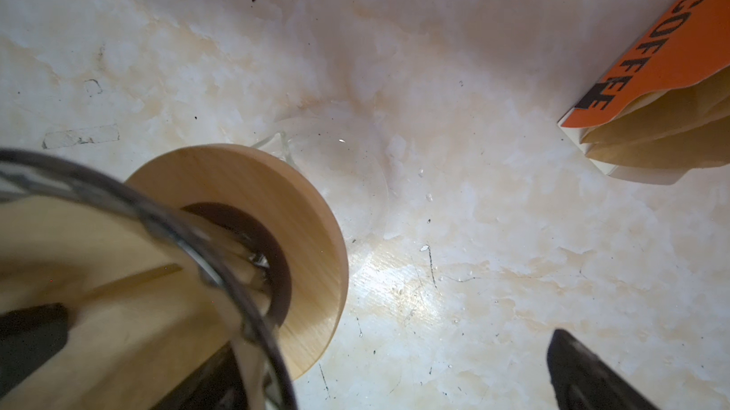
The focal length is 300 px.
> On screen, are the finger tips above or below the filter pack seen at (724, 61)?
below
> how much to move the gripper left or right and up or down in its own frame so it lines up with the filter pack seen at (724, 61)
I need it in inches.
5.5 in right, then 2.8 in up
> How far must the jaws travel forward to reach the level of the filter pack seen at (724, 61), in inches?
2.8 in
